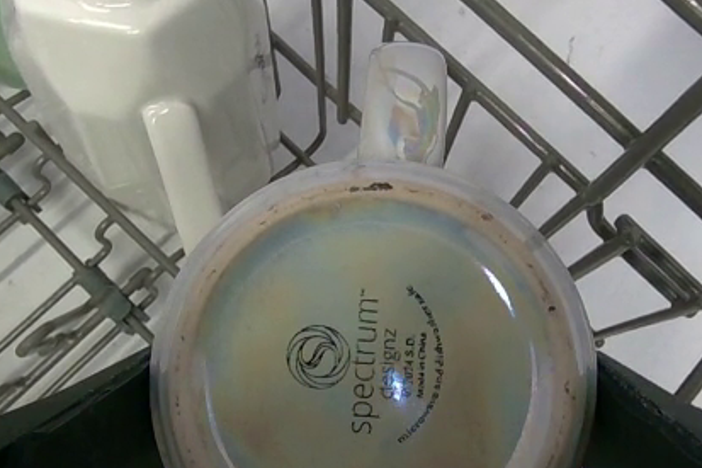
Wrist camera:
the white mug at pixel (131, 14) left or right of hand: left
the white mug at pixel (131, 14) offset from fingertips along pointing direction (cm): 8.4
